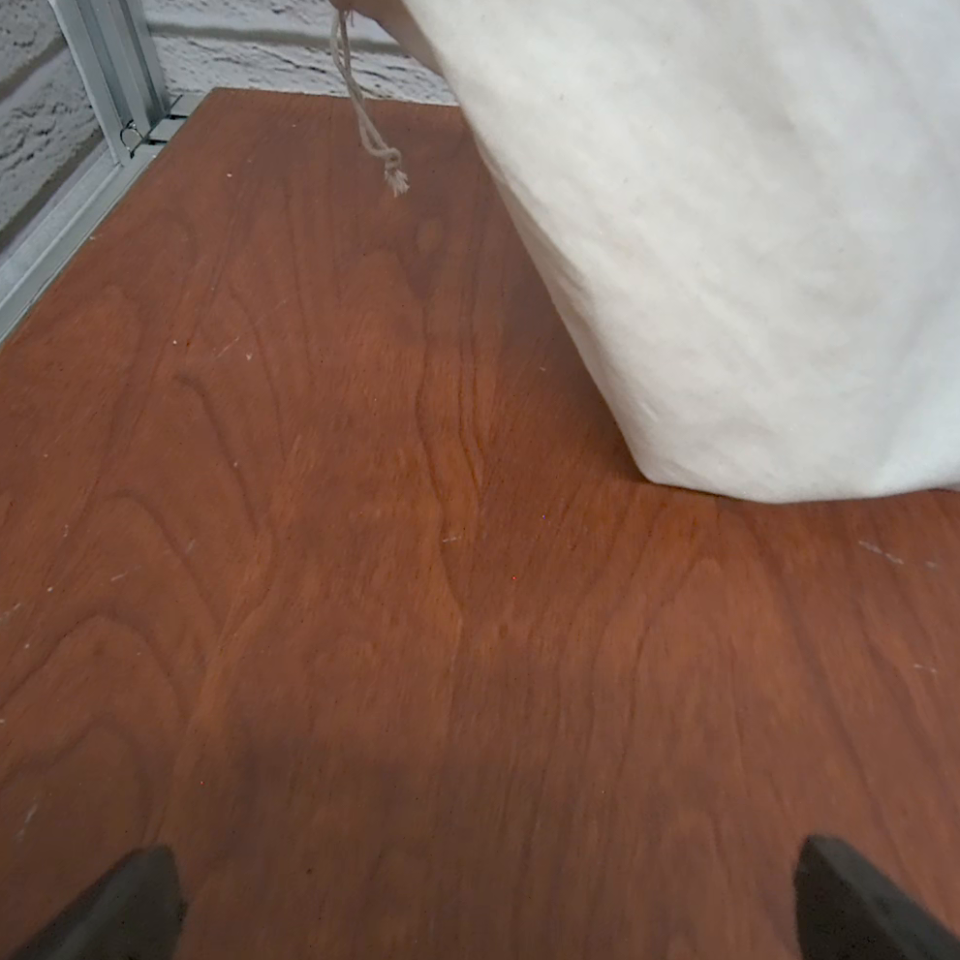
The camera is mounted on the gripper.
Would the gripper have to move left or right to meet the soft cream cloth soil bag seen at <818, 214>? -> To center on the soft cream cloth soil bag seen at <818, 214>, the arm must translate right.
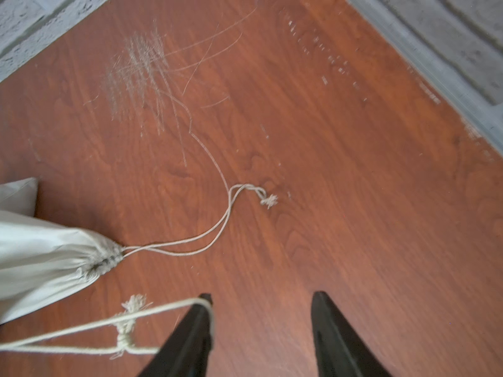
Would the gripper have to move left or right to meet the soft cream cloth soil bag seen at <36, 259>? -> To center on the soft cream cloth soil bag seen at <36, 259>, the arm must translate left.
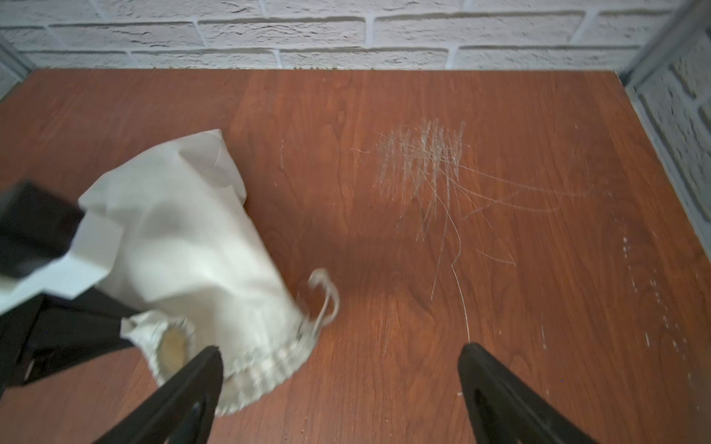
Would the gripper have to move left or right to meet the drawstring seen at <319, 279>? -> To center on the drawstring seen at <319, 279>, the arm must translate left.
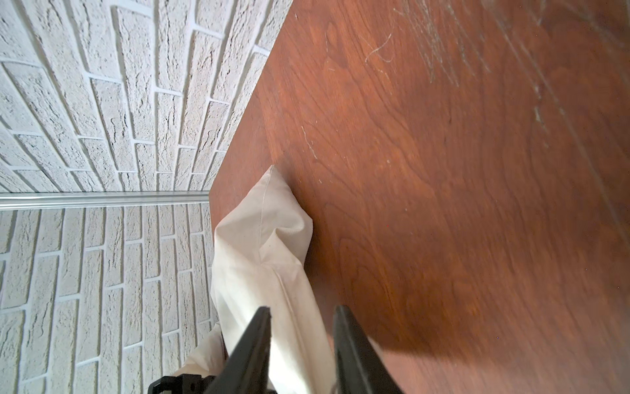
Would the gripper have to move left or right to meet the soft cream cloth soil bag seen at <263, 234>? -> To center on the soft cream cloth soil bag seen at <263, 234>, the arm must translate left.
